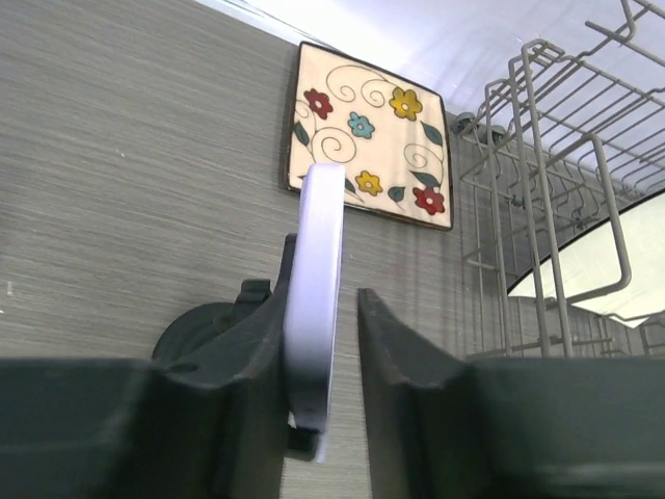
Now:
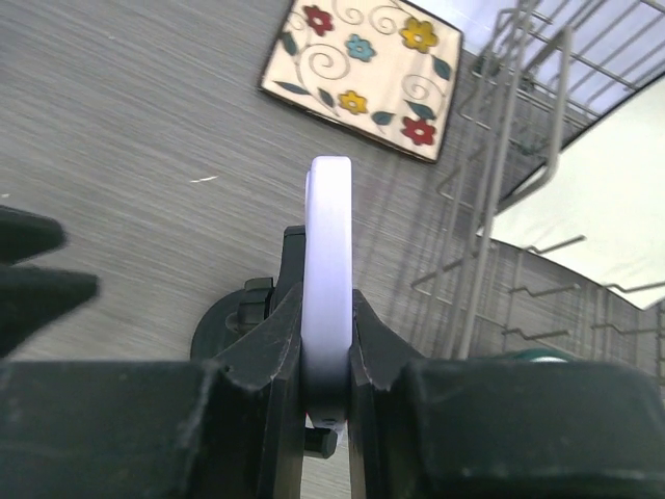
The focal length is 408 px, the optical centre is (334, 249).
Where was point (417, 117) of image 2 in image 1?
[424, 187]
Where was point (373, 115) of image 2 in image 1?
[388, 192]
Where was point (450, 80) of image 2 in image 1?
[443, 145]
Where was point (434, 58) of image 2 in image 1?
[423, 124]
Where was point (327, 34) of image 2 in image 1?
[330, 116]
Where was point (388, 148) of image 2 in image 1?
[406, 221]
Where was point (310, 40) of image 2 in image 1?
[316, 125]
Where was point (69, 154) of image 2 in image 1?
[113, 297]
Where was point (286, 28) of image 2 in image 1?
[295, 118]
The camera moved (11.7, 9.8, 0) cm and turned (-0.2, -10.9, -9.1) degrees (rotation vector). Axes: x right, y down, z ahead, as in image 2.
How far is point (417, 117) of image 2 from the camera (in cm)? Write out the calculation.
Same point in image 1: (424, 187)
Lens distortion: small
Without the rotation = (424, 187) rotated by (0.2, 10.9, 9.1) degrees = (519, 204)
Parallax in x = 519 - 417 = 102 px
Pixels from centre = 519 - 334 = 185 px
Depth = (focal length * move right - pixels from centre * move ahead) / parallax = (408 * 11.7 - 185 * 0) / 102 = (4773.6 - 0) / 102 = 4773.6 / 102 = 46.8 cm
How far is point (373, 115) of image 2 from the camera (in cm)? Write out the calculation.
Same point in image 1: (388, 192)
Lens distortion: small
Without the rotation = (388, 192) rotated by (0.2, 10.9, 9.1) degrees = (479, 204)
Parallax in x = 479 - 373 = 106 px
Pixels from centre = 479 - 334 = 145 px
Depth = (focal length * move right - pixels from centre * move ahead) / parallax = (408 * 11.7 - 145 * 0) / 106 = (4773.6 - 0) / 106 = 4773.6 / 106 = 45.0 cm
